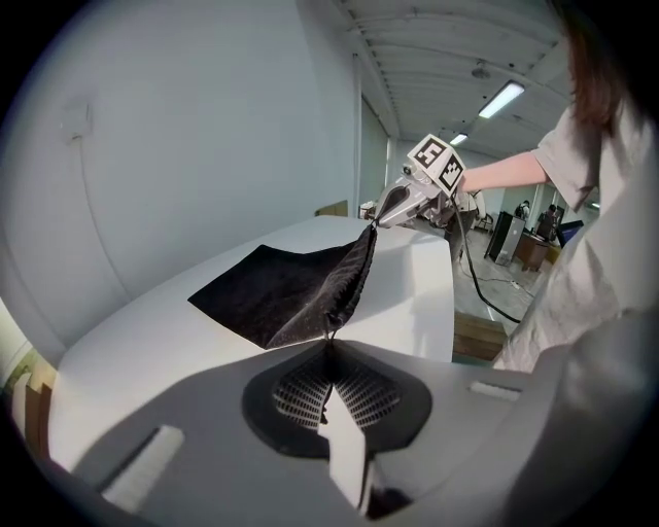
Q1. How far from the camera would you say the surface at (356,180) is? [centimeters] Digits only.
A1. 161.1

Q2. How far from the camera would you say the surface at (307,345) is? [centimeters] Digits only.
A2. 9.5

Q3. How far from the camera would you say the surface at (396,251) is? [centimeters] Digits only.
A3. 42.1

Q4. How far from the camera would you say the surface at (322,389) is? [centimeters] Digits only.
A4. 8.9

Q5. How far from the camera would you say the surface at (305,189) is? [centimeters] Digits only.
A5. 91.3

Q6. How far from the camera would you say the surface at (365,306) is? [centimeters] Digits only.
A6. 25.1

